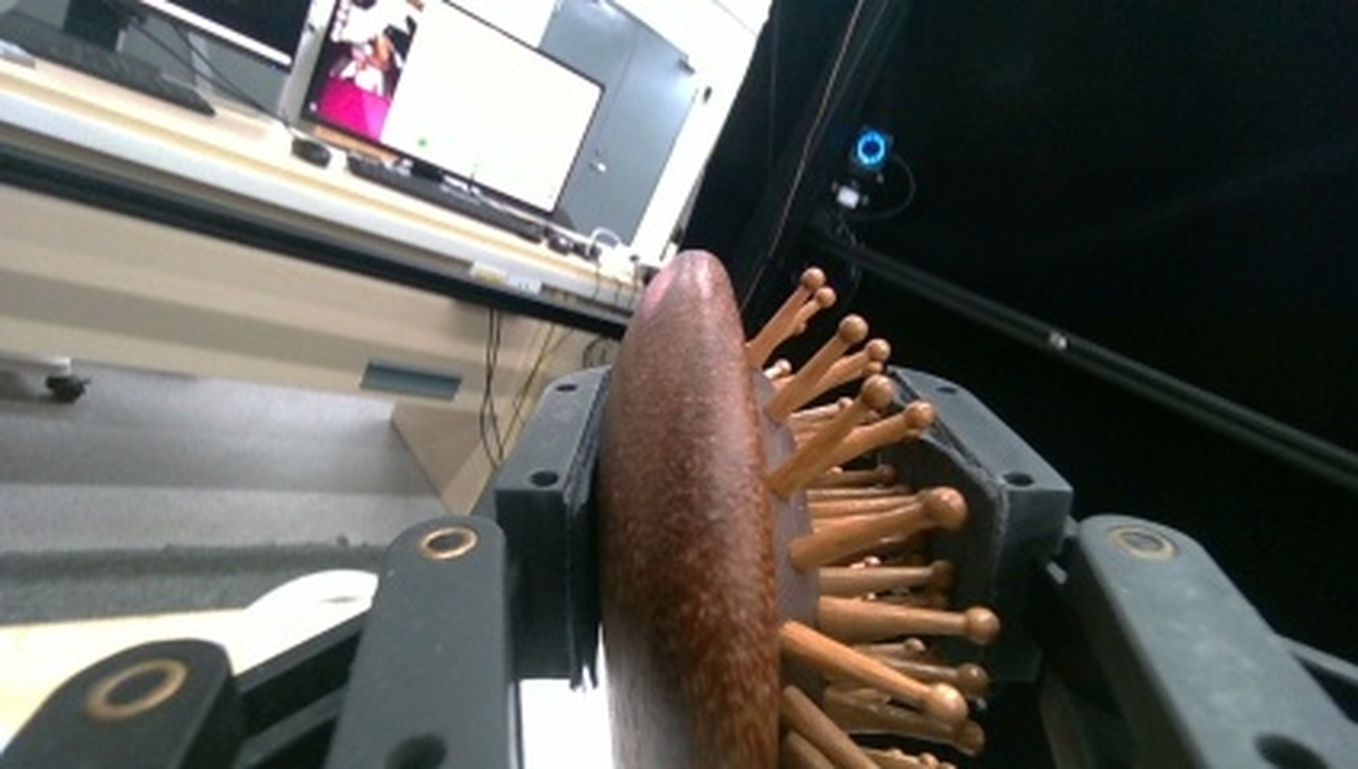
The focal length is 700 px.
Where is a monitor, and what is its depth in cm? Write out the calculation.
Pixel: (430, 88)
Edge pixels: (323, 39), (581, 144)
Size in pixels = √((581 - 323)² + (144 - 39)²) = 279 px
Physical size ≈ 60.7 cm
Distance = focal length × physical size / size in pixels = 700 × 60.7 / 279 = 152.3 cm
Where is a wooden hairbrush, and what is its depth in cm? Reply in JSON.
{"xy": [709, 587], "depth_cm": 6.8}
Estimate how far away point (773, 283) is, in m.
1.496
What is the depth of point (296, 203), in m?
1.173
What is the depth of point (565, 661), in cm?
8.3
